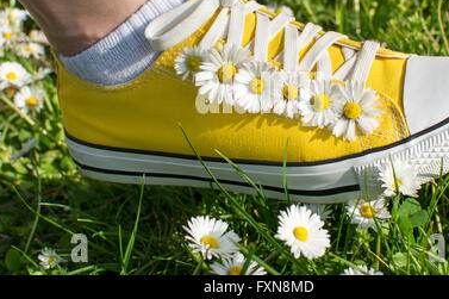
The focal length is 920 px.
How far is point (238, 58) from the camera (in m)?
0.547
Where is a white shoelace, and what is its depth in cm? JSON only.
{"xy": [264, 26], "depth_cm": 56.3}
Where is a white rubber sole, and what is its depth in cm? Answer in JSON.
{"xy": [324, 173], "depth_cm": 54.5}
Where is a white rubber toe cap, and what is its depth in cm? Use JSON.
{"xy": [440, 88], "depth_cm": 54.1}
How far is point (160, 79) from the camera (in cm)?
55.2
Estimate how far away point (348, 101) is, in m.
0.542
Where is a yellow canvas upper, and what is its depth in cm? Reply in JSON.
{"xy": [219, 131], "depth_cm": 55.5}
